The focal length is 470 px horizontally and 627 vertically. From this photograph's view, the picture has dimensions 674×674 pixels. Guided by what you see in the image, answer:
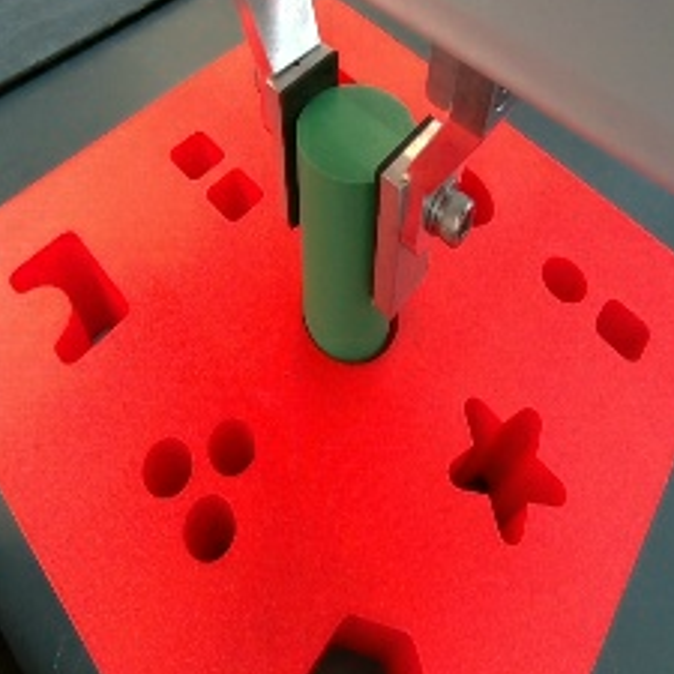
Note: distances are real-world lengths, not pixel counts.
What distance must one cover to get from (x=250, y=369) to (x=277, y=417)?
0.054 feet

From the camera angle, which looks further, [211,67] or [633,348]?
[211,67]

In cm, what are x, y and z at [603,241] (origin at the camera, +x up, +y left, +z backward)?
(3.0, -11.2, -19.8)

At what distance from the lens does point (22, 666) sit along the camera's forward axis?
0.512ft

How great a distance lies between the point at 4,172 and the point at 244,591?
0.735 ft

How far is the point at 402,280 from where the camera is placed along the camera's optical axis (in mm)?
131

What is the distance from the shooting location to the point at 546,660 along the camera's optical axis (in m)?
0.13

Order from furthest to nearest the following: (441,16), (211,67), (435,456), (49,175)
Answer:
1. (211,67)
2. (49,175)
3. (435,456)
4. (441,16)

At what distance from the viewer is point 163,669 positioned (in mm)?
118

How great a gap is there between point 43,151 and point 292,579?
0.754ft

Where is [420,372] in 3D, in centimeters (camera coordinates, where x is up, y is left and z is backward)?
(-0.9, -2.9, -16.3)

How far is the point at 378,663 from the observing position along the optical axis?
152 mm

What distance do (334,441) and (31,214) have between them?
0.13m

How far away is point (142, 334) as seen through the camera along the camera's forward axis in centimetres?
15.9

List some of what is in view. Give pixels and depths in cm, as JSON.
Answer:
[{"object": "block", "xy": [307, 570], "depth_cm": 13.2}, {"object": "peg", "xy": [351, 226], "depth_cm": 12.6}]

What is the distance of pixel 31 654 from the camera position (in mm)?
158

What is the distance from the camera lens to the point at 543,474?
155 mm

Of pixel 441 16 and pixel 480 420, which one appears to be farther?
pixel 480 420
